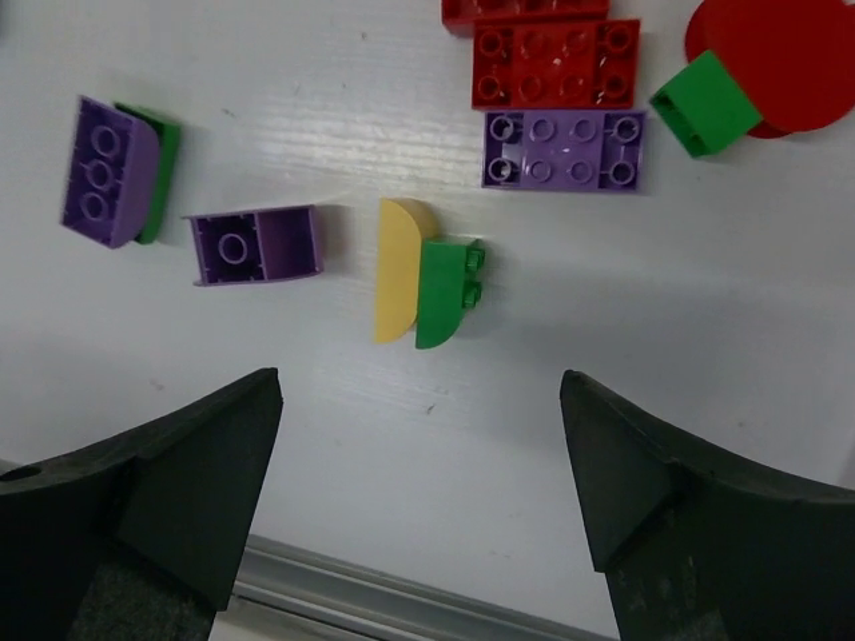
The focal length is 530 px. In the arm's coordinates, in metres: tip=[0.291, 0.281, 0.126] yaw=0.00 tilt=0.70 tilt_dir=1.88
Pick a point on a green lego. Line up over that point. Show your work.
Green lego: at (449, 287)
Spot straight below the gripper: (484, 310)
Error right in the picture ≈ -0.009 m
Error up in the picture ≈ 0.016 m
Picture right, in the arm's axes = (cos(yaw), sin(yaw)) = (cos(0.00), sin(0.00)) = (1.000, 0.000)
Picture up, in the arm's axes = (-sin(yaw), cos(yaw)) = (0.000, 1.000)
Move = error right × picture right + error up × picture up = -0.009 × (1.000, 0.000) + 0.016 × (0.000, 1.000) = (-0.009, 0.016) m
New position = tip + move = (0.291, 0.281) + (-0.009, 0.016) = (0.282, 0.297) m
Distance to move = √((-0.009)² + 0.016²) = 0.018 m
Lined up before moving (within 0.02 m)? 0.018 < 0.02, so yes
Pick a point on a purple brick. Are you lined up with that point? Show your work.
Purple brick: at (265, 246)
Spot straight below the gripper: (484, 310)
Error right in the picture ≈ -0.086 m
Error up in the picture ≈ 0.032 m
Picture right, in the arm's axes = (cos(yaw), sin(yaw)) = (cos(0.00), sin(0.00)) = (1.000, 0.000)
Picture up, in the arm's axes = (-sin(yaw), cos(yaw)) = (0.000, 1.000)
Move = error right × picture right + error up × picture up = -0.086 × (1.000, 0.000) + 0.032 × (0.000, 1.000) = (-0.086, 0.032) m
New position = tip + move = (0.291, 0.281) + (-0.086, 0.032) = (0.205, 0.313) m
Distance to move = √((-0.086)² + 0.032²) = 0.092 m
Lined up (within 0.02 m)? 0.092 ≥ 0.02, so no
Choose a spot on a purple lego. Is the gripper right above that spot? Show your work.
Purple lego: at (116, 147)
Spot straight below the gripper: (484, 310)
Error right in the picture ≈ -0.164 m
Error up in the picture ≈ 0.075 m
Picture right, in the arm's axes = (cos(yaw), sin(yaw)) = (cos(0.00), sin(0.00)) = (1.000, 0.000)
Picture up, in the arm's axes = (-sin(yaw), cos(yaw)) = (0.000, 1.000)
Move = error right × picture right + error up × picture up = -0.164 × (1.000, 0.000) + 0.075 × (0.000, 1.000) = (-0.164, 0.075) m
New position = tip + move = (0.291, 0.281) + (-0.164, 0.075) = (0.127, 0.356) m
Distance to move = √((-0.164)² + 0.075²) = 0.180 m
Lined up (within 0.02 m)? 0.180 ≥ 0.02, so no
